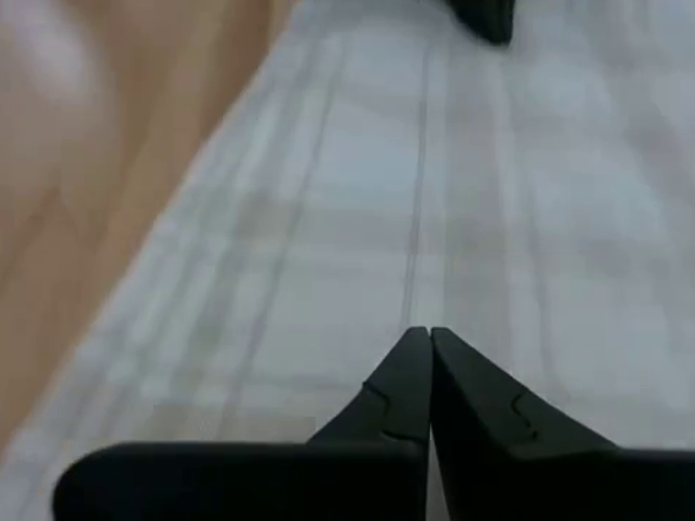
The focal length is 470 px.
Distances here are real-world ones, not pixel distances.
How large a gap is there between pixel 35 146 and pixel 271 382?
147 millimetres

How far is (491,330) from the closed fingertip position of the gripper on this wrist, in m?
0.041

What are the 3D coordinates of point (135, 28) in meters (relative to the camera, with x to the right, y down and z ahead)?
(-0.114, -0.126, 0.264)

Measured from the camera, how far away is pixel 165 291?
153mm

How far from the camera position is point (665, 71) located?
23.7 centimetres

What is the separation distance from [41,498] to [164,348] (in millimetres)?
44

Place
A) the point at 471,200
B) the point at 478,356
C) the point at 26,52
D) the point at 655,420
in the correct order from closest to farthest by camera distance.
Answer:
the point at 478,356
the point at 655,420
the point at 471,200
the point at 26,52

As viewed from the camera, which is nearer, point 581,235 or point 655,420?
point 655,420

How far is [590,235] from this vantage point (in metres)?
0.164

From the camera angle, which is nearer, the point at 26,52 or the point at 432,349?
the point at 432,349

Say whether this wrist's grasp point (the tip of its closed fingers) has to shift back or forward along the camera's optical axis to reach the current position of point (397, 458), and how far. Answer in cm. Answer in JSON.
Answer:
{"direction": "back", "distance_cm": 7.3}

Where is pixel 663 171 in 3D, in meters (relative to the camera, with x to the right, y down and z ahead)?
(0.133, -0.037, 0.185)

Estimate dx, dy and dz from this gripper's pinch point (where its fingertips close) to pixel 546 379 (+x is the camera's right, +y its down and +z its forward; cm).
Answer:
(3.7, 1.5, 2.2)

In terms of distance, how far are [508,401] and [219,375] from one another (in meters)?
0.090

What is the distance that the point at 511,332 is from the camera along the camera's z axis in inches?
5.50

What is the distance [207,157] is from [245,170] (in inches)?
0.71

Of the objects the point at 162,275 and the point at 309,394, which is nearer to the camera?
the point at 309,394

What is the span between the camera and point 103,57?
0.244 m

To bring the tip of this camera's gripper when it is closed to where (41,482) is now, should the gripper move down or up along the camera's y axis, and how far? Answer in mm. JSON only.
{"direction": "down", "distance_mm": 34}

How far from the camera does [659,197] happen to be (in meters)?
0.176

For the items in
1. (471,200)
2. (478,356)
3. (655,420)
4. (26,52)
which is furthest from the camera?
(26,52)

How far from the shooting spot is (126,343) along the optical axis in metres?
0.141

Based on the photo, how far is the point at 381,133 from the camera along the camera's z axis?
0.201m

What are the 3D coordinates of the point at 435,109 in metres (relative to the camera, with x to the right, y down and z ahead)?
(0.040, -0.069, 0.213)

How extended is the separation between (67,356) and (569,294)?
153 millimetres

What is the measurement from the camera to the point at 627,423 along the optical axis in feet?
0.396
